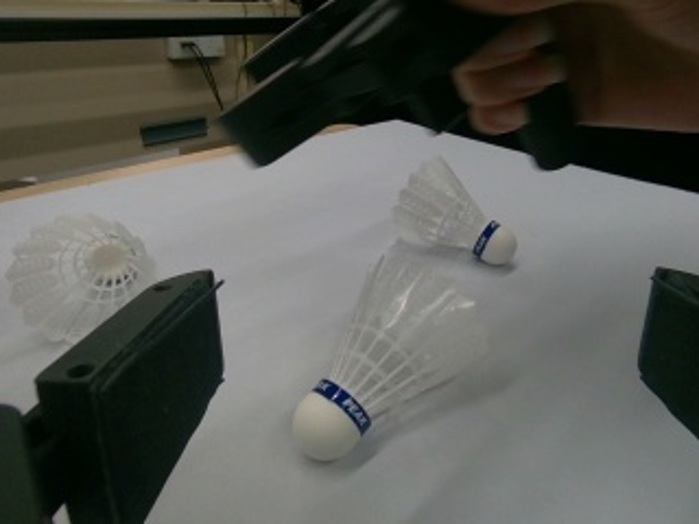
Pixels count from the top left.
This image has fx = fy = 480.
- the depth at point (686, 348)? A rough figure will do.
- 8 cm.
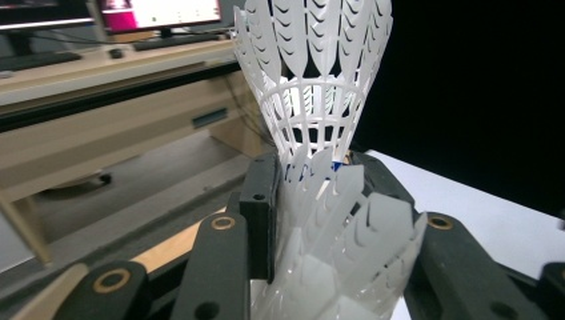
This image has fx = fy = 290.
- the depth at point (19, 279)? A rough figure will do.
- 113 cm.
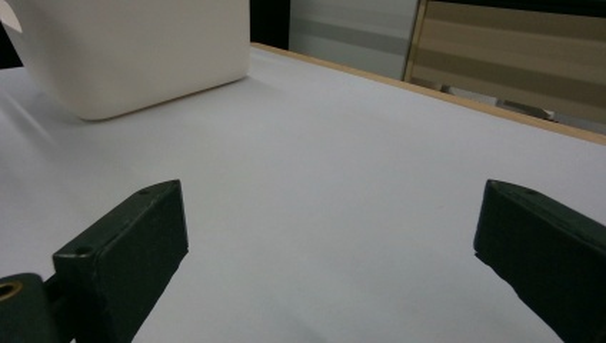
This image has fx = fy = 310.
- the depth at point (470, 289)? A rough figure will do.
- 18 cm.
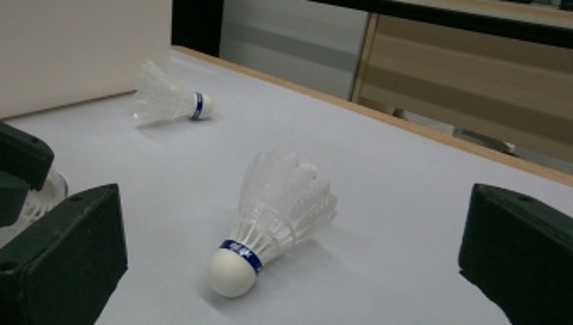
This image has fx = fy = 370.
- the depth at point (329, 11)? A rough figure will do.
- 151 cm.
